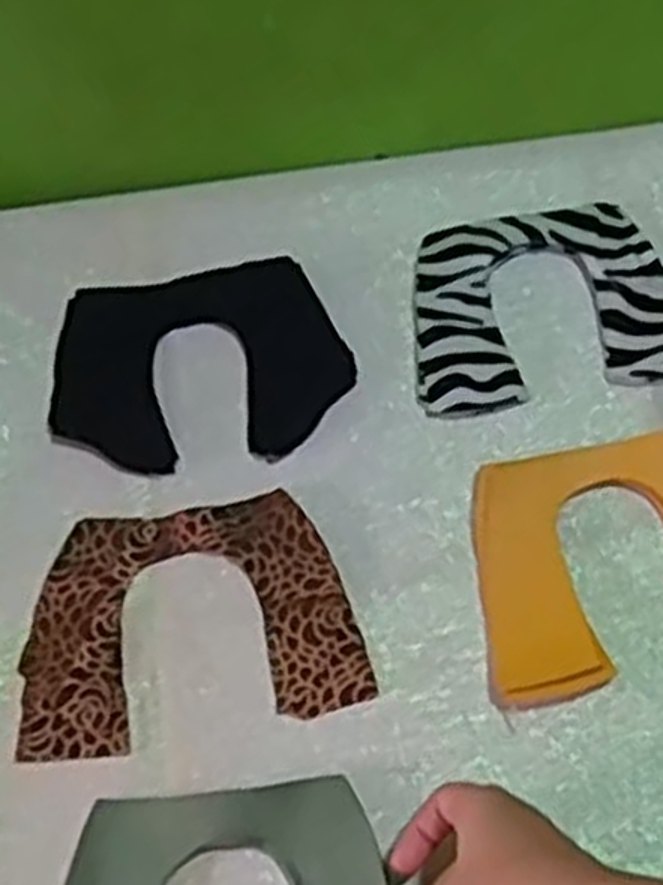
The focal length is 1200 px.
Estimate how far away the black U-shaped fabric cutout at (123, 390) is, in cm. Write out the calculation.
Edge pixels: (47, 417), (356, 367)
Real size ≈ 17.2 cm
Size in the image = √((356 − 47)² + (417 − 367)²) = 313 px
Depth = focal length × real size ÷ size in the image = 1200 × 17.2 ÷ 313 = 65.9 cm
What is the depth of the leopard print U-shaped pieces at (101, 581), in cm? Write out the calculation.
Edge pixels: (19, 665), (354, 616)
Real size ≈ 16.6 cm
Size in the image = √((354 − 19)² + (665 − 616)²) = 339 px
Depth = focal length × real size ÷ size in the image = 1200 × 16.6 ÷ 339 = 58.8 cm
